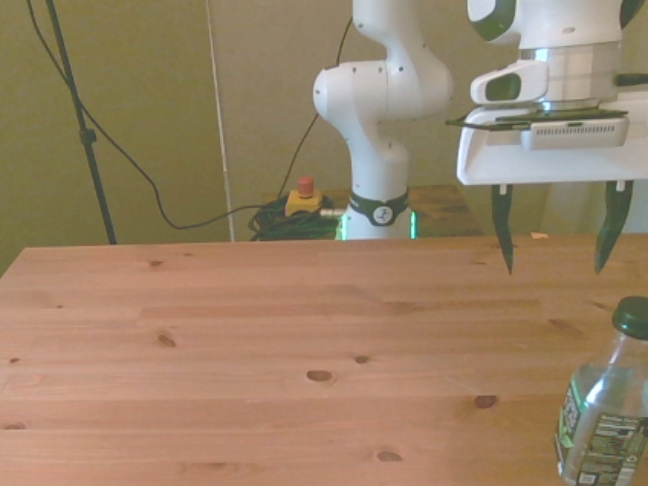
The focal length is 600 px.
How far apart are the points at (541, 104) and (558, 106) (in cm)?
1.8
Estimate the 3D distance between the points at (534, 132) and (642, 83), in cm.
9.9
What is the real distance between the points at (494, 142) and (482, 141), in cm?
1.2
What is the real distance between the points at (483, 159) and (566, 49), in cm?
11.9
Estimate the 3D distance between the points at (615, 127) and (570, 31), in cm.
10.3
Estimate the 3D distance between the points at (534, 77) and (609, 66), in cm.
6.1
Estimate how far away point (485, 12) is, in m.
0.585
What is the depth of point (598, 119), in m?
0.556
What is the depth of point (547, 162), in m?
0.580
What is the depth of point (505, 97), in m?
0.555
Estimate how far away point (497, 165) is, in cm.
59.3
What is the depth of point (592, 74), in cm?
52.2
